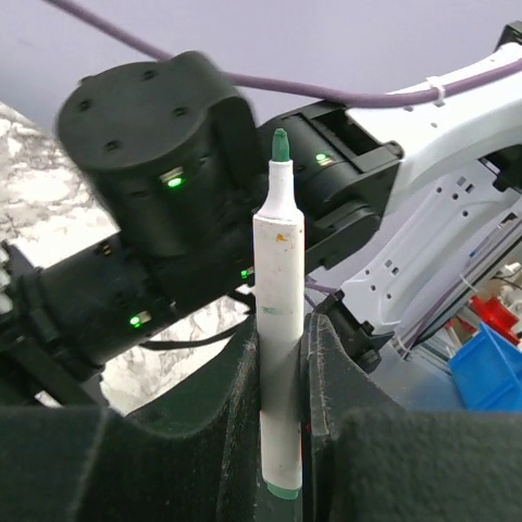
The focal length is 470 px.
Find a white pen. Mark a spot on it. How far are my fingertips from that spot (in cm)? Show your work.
Where the fingertips would meet: at (284, 325), depth ≈ 14.9 cm
White pen: at (277, 250), depth ≈ 11.3 cm
Ahead = object depth - fingertip depth = 11.3 - 14.9 = -3.6 cm
Right of the fingertips ≈ 0.0 cm
Down from the fingertips ≈ -2.2 cm
Distance = sqrt(ahead^2 + right^2 + down^2) = sqrt((-3.6)^2 + 0.0^2 + (-2.2)^2) = 4.2 cm
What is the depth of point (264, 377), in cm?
12.3
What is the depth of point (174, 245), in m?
0.202
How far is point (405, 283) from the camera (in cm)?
46.0
